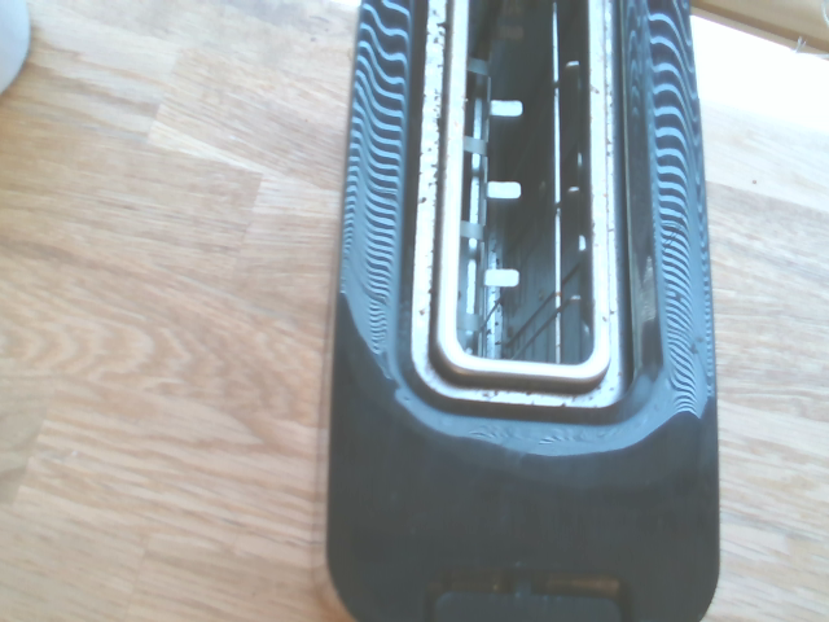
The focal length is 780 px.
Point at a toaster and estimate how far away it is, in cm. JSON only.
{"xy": [517, 491], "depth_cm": 15.2}
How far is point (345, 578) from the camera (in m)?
0.145
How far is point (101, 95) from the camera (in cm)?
33.9
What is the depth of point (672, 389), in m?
0.163
